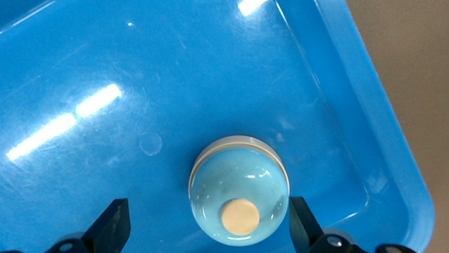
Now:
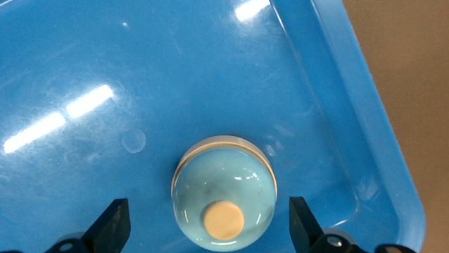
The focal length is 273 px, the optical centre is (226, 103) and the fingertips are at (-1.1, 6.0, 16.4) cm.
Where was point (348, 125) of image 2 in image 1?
[352, 114]
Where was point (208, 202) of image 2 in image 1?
[225, 200]
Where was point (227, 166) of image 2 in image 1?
[241, 166]
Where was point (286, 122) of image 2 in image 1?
[293, 116]
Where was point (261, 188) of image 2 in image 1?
[274, 185]
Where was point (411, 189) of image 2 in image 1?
[419, 182]
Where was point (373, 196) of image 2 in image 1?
[382, 190]
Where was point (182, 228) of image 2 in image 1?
[200, 225]
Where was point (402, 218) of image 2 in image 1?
[412, 210]
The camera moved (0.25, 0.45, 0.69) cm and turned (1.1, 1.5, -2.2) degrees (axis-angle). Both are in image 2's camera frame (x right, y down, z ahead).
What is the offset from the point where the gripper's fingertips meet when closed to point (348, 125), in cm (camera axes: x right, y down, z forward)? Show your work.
Same point in image 1: (352, 114)
Lens distortion: small
Corrected for the turn = (352, 114) rotated by (-1.1, -1.5, 2.2) degrees = (343, 124)
Disparity in x = 343 - 348 = -5 px, too small to triangulate
Depth by eye ≈ 15.2 cm
Right of the camera = (x - centre x) · depth / focal length = (348 - 226) · 15.2 / 273 = 6.8 cm
Down from the camera = (y - centre y) · depth / focal length = (125 - 103) · 15.2 / 273 = 1.2 cm
From the fingertips = (right, down, depth) - fingertips = (6.8, 1.2, 15.2) - (-1.1, 6.0, 16.4) = (7.9, -4.8, -1.2) cm
Between the fingers? no
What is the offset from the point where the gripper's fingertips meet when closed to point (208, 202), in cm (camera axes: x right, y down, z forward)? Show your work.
Same point in image 1: (225, 200)
Lens distortion: small
Corrected for the turn = (225, 200) rotated by (-1.1, -1.5, 2.2) degrees = (214, 206)
Disparity in x = 214 - 208 = 6 px, too small to triangulate
Depth by eye ≈ 13.7 cm
Right of the camera = (x - centre x) · depth / focal length = (208 - 226) · 13.7 / 273 = -0.9 cm
Down from the camera = (y - centre y) · depth / focal length = (202 - 103) · 13.7 / 273 = 5.0 cm
From the fingertips = (right, down, depth) - fingertips = (-0.9, 5.0, 13.7) - (-1.1, 6.0, 16.4) = (0.2, -1.0, -2.7) cm
Between the fingers? maybe
